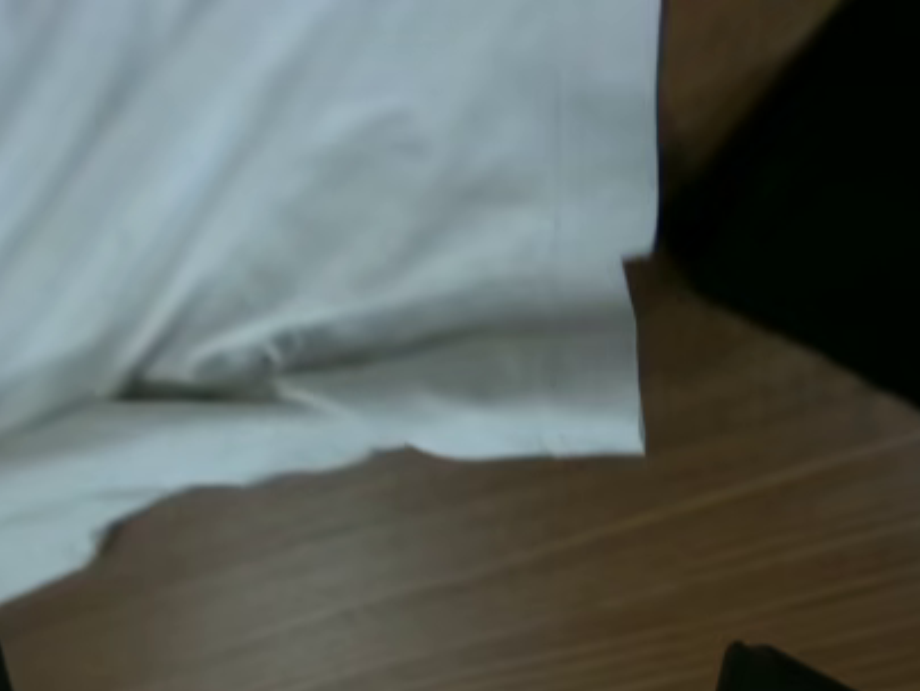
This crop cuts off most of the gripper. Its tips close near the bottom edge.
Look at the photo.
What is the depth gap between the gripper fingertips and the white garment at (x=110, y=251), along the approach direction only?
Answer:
Approximately 16.9 cm
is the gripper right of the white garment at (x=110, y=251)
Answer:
Yes
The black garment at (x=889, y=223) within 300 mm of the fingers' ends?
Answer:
Yes
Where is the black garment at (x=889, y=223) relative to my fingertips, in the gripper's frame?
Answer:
13.5 cm right, 3.4 cm up, 12.6 cm forward
